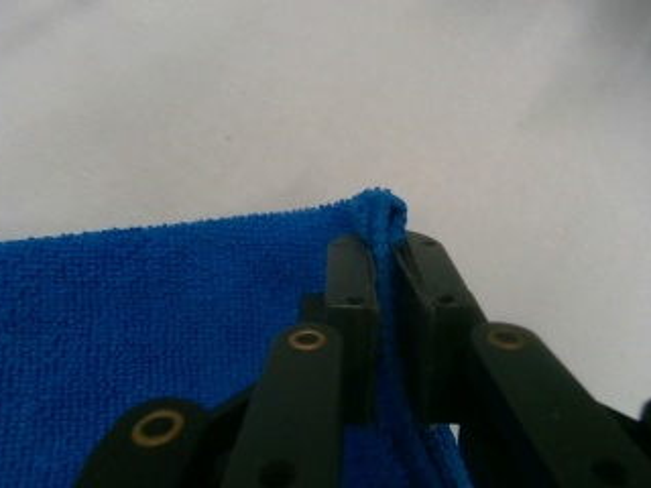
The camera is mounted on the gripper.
**Depth reading at the blue microfibre cloth located at (108, 336)?**
0.103m

**What depth would a depth sensor at the camera report for the surface at (432, 153)?**
0.168m

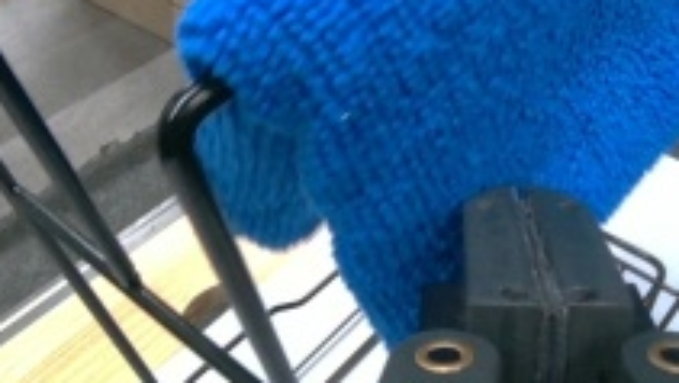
**Depth reading at the surface at (156, 111)?**
1.582m

**What depth would a depth sensor at the camera report for the surface at (654, 239)?**
0.384m

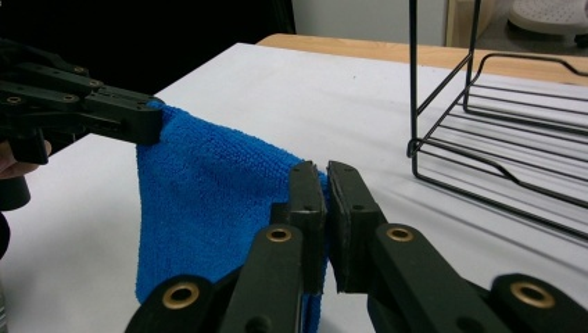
**Depth reading at the blue cloth located at (208, 201)?**
0.161m

**What depth would a depth sensor at the camera report for the surface at (368, 167)?**
0.289m

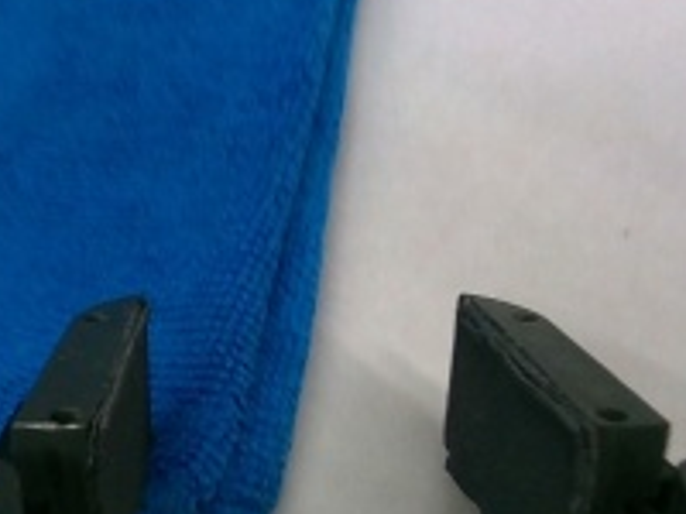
**Depth reading at the cloth located at (25, 186)?**
0.163m

**What depth would a depth sensor at the camera report for the surface at (145, 87)?**
0.174m

